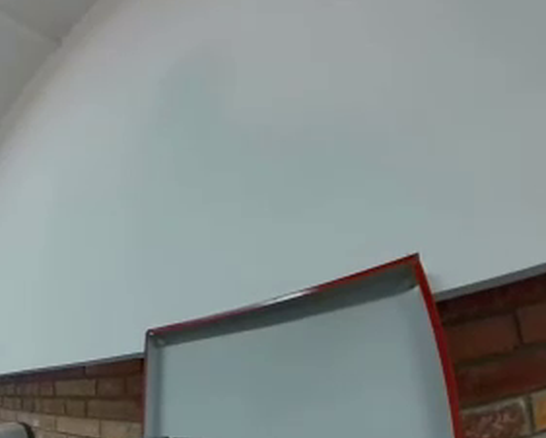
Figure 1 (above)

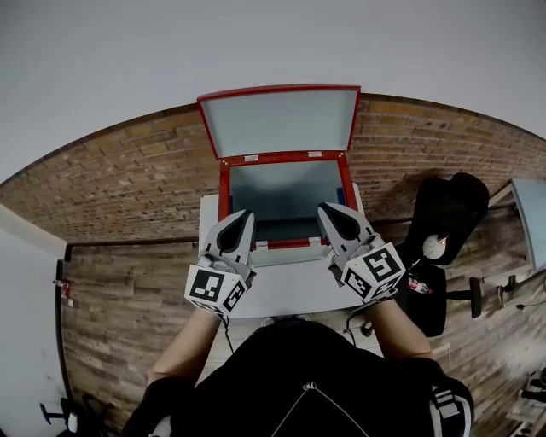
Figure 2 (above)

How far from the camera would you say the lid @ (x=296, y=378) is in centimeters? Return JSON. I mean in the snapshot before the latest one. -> {"estimate_cm": 29.2}
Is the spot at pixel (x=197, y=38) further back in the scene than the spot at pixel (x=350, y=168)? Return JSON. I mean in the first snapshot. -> {"estimate": true}
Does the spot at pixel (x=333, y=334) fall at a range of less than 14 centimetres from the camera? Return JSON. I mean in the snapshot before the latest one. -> {"estimate": false}
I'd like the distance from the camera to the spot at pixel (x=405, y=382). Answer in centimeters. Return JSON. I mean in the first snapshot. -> {"estimate_cm": 25.4}
